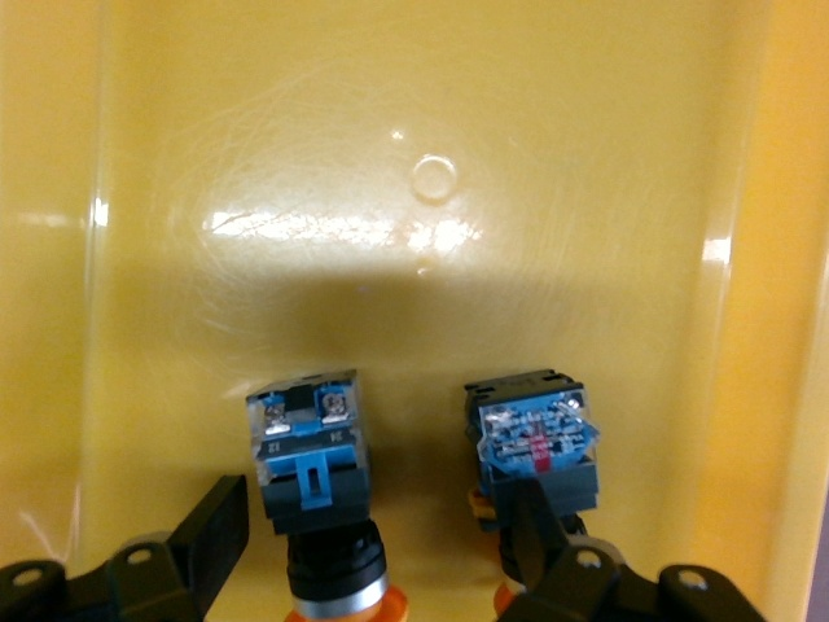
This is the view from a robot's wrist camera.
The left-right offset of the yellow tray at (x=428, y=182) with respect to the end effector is 0.6 inches to the right.
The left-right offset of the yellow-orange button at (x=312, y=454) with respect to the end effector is 0.7 inches to the left.
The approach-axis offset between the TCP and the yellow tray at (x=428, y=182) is 0.6 inches.
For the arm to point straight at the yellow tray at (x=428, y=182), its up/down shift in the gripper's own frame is 4.0 inches up.
